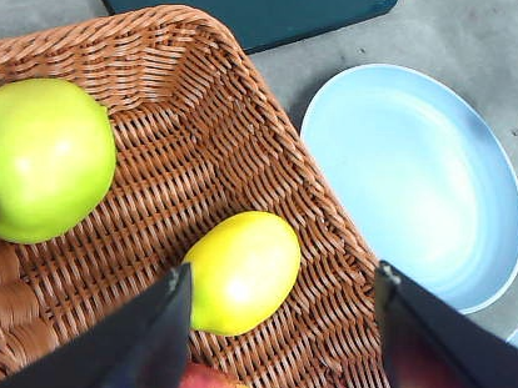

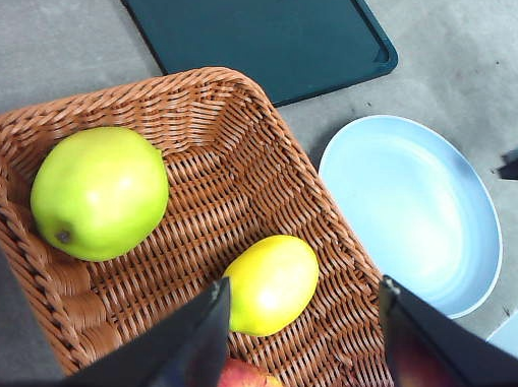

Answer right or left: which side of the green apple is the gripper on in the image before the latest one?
right

